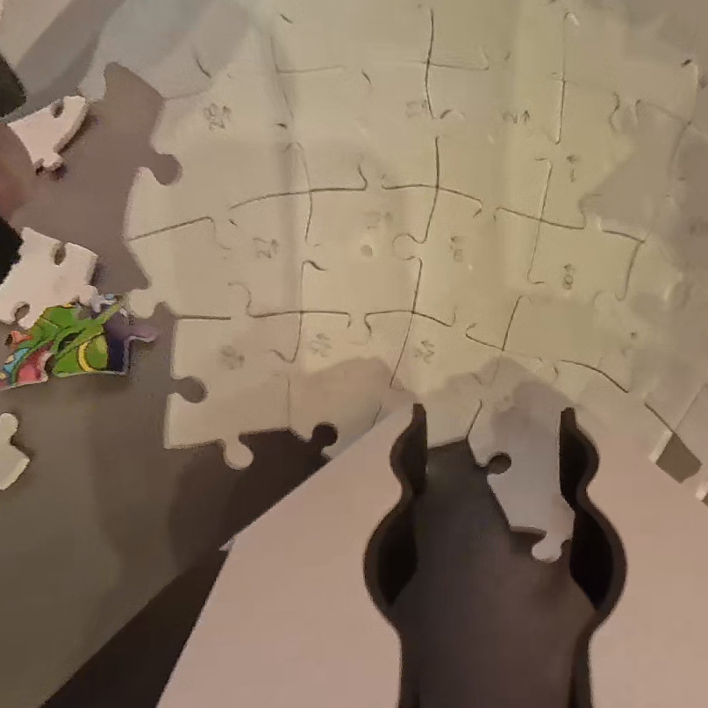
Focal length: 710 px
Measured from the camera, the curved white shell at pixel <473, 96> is 5.7 in away.
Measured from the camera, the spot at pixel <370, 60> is 5.8 in away.
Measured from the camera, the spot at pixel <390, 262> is 6.3 in away.
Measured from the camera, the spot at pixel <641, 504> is 3.8 in away.
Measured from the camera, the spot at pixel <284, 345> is 6.3 in away.
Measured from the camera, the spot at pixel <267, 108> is 5.9 in away.
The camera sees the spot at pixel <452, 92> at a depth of 5.8 in.
